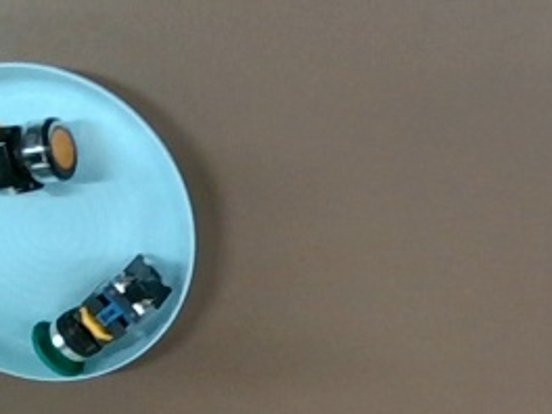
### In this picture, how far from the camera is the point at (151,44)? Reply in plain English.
Its depth is about 473 mm.

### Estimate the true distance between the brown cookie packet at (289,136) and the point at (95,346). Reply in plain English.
This image doesn't seem to have a brown cookie packet in it.

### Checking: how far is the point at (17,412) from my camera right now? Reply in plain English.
Around 529 mm.

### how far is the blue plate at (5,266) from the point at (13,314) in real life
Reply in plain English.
About 30 mm.

